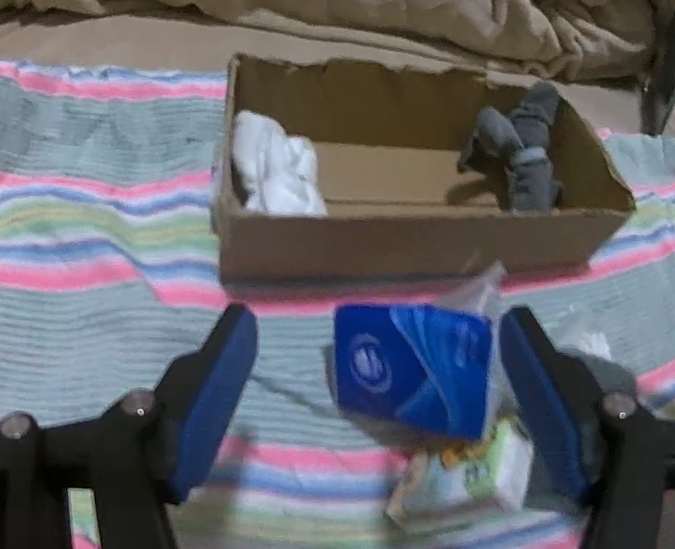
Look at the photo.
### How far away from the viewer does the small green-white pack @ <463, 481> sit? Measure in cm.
17.1 centimetres

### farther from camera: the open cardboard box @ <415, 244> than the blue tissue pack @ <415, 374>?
yes

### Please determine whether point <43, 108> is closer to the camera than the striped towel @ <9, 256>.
no

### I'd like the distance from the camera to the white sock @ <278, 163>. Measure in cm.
24.6 centimetres

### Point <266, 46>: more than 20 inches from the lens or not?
no

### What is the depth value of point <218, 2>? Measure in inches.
15.7 inches

